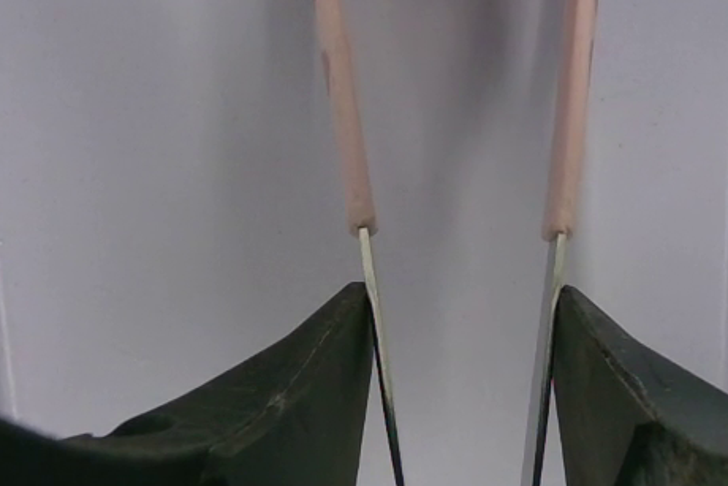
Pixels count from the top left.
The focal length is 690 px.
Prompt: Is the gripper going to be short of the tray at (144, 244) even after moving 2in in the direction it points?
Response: No.

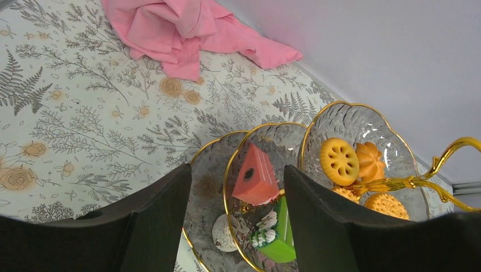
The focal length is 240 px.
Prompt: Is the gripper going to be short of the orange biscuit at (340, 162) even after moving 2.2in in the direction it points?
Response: No.

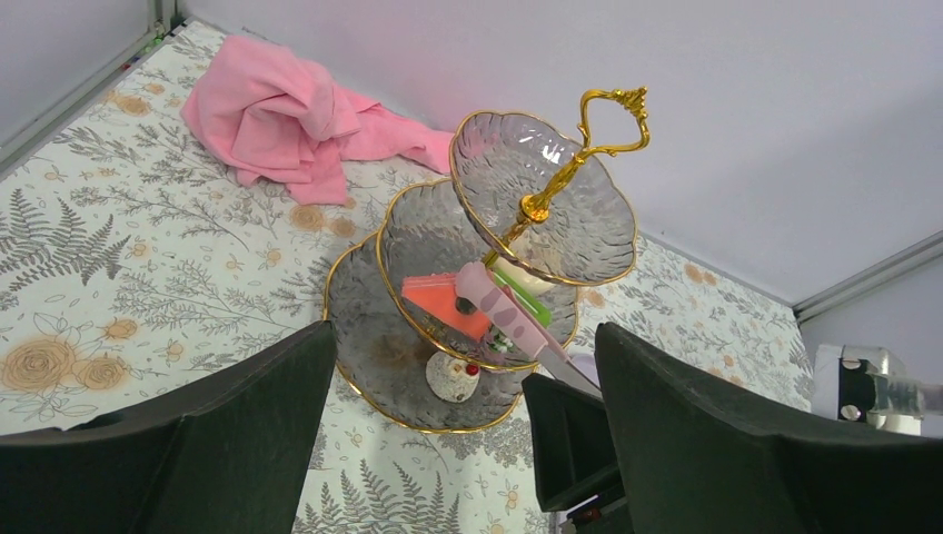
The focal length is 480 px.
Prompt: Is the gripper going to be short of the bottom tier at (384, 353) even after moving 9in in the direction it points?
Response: No.

